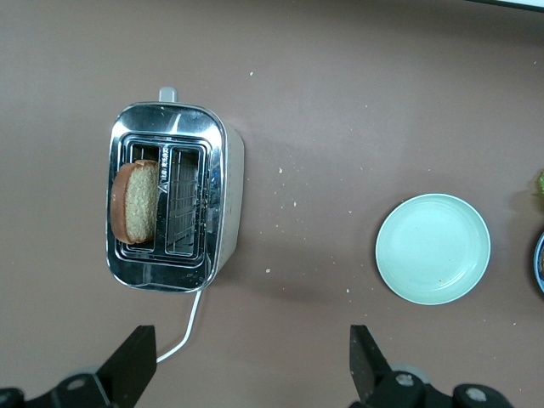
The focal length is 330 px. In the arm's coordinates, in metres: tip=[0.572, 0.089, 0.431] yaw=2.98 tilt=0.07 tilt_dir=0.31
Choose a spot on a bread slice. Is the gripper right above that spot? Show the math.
Bread slice: pixel (133, 204)
Going straight down, the gripper lands at: (283, 213)
Offset right in the image ≈ -0.177 m
Offset up in the image ≈ 0.041 m
Image right, in the arm's axes = (cos(yaw), sin(yaw)) = (cos(2.98), sin(2.98)) = (-0.987, 0.161)
Image up, in the arm's axes = (-sin(yaw), cos(yaw)) = (-0.161, -0.987)
Move = offset right × image right + offset up × image up = -0.177 × (-0.987, 0.161) + 0.041 × (-0.161, -0.987) = (0.168, -0.069) m
New position = tip + move = (0.572, 0.089) + (0.168, -0.069) = (0.740, 0.020) m
Length of the move = √(0.168² + (-0.069)²) = 0.182 m
Lined up (within 0.02 m)? 0.182 ≥ 0.02, so no
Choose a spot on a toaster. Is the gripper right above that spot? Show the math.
Toaster: pixel (197, 150)
Going straight down, the gripper lands at: (283, 213)
Offset right in the image ≈ -0.103 m
Offset up in the image ≈ 0.106 m
Image right, in the arm's axes = (cos(yaw), sin(yaw)) = (cos(2.98), sin(2.98)) = (-0.987, 0.161)
Image up, in the arm's axes = (-sin(yaw), cos(yaw)) = (-0.161, -0.987)
Move = offset right × image right + offset up × image up = -0.103 × (-0.987, 0.161) + 0.106 × (-0.161, -0.987) = (0.085, -0.121) m
New position = tip + move = (0.572, 0.089) + (0.085, -0.121) = (0.657, -0.032) m
Length of the move = √(0.085² + (-0.121)²) = 0.148 m
Lined up (within 0.02 m)? 0.148 ≥ 0.02, so no
